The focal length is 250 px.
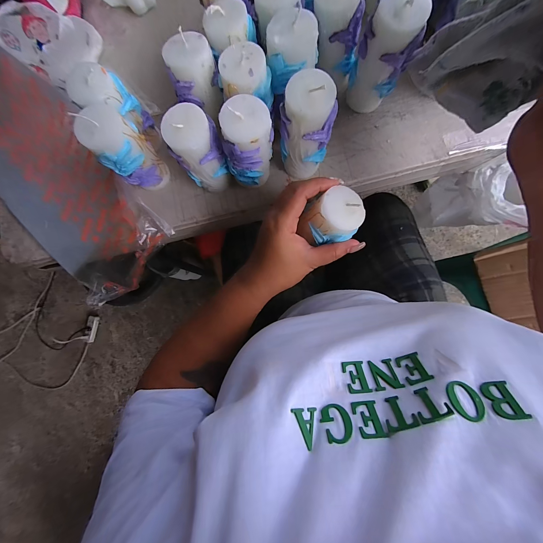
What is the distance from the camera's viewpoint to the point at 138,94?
1.202 ft

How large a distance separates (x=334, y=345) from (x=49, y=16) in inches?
20.31

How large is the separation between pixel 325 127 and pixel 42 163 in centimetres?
40.8

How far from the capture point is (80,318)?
1.203 m

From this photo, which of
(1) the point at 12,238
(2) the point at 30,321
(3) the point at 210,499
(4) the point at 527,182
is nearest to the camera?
(3) the point at 210,499

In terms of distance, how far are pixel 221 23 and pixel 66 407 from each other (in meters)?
1.491

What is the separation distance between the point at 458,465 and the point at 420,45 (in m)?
0.352

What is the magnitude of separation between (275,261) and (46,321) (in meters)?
1.392

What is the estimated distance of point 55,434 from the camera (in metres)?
1.113

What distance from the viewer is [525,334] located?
0.617 feet

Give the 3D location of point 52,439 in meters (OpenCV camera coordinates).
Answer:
(-0.970, 0.743, 1.108)

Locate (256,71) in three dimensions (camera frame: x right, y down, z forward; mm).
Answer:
(-14, -189, 236)

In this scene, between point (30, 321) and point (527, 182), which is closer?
point (527, 182)

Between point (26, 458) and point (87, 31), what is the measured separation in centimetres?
158.1

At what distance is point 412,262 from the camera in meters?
0.438

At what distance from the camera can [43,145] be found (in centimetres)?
36.8

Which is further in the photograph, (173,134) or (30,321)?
(30,321)

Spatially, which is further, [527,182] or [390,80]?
[390,80]

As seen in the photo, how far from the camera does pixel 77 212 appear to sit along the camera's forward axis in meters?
0.351

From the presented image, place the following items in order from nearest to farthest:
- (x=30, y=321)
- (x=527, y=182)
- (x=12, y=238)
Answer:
(x=527, y=182) < (x=12, y=238) < (x=30, y=321)

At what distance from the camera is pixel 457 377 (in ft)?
0.533

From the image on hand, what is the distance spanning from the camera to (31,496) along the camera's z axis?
1122 millimetres

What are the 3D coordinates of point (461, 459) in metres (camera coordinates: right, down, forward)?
(0.099, 0.098, 0.131)
